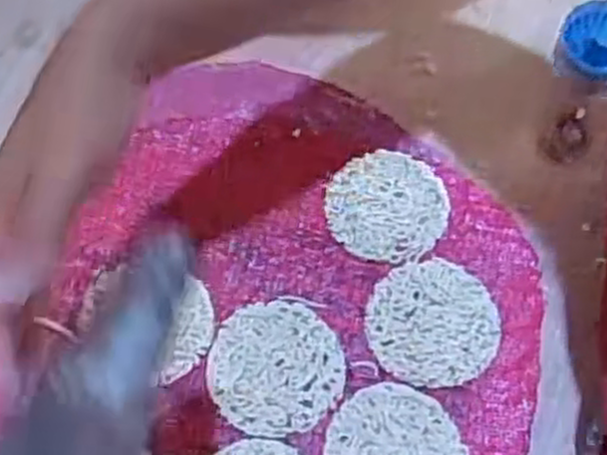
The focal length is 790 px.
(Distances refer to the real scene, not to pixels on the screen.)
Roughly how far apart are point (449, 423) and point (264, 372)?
11.2cm

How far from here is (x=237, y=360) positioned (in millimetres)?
476

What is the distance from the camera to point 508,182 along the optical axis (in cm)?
53.4

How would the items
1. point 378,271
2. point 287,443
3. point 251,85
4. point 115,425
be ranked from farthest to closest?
point 251,85 > point 378,271 > point 287,443 > point 115,425

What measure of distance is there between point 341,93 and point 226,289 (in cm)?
16.6

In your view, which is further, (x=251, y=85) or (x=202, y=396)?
(x=251, y=85)

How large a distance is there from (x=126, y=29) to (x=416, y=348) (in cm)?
26.0

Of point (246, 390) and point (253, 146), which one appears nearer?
point (246, 390)

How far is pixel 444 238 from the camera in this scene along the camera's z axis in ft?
1.681

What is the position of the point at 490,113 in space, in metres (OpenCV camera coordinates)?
(0.132, -0.080, 0.554)

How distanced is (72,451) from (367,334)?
0.939 feet

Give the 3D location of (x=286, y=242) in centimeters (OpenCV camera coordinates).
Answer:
(-1.1, 1.0, 51.6)

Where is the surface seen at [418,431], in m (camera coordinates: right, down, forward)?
(0.066, 0.118, 0.458)

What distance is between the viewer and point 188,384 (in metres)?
0.477

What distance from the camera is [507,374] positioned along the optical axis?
1.555ft

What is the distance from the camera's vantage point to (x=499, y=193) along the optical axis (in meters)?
0.532

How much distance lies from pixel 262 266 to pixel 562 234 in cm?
19.7

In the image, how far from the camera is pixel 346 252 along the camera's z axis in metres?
0.512

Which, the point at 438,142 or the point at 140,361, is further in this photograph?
the point at 438,142

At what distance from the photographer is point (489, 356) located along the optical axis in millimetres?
477

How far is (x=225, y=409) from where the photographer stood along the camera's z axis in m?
0.466

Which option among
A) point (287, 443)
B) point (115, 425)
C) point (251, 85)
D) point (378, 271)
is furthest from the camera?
point (251, 85)
